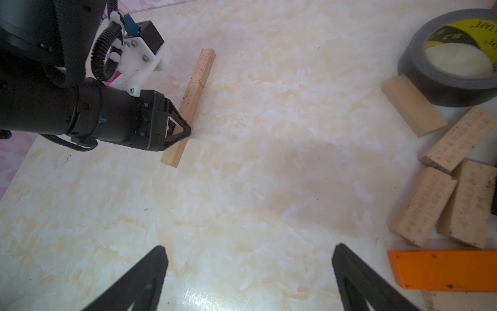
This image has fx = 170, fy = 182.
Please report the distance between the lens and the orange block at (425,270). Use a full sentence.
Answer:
The depth at the orange block at (425,270) is 6.4 in.
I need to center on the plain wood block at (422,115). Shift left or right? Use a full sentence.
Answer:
From the hand's current position, the plain wood block at (422,115) is to the right.
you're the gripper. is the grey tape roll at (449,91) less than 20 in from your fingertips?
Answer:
yes
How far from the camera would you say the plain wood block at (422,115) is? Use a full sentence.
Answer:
The plain wood block at (422,115) sits 8.0 in from the camera.
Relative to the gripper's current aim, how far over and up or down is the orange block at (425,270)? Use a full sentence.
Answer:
The horizontal and vertical correction to target the orange block at (425,270) is 6.5 in right and 2.9 in down.
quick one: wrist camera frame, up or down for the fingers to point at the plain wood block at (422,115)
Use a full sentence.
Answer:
The gripper, to aim squarely at the plain wood block at (422,115), must move in the image up.
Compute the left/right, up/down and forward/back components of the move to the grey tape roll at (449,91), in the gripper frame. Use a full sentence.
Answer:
In the gripper's frame, the offset from the fingertips to the grey tape roll at (449,91) is 8.8 in right, 2.4 in up and 5.6 in forward.
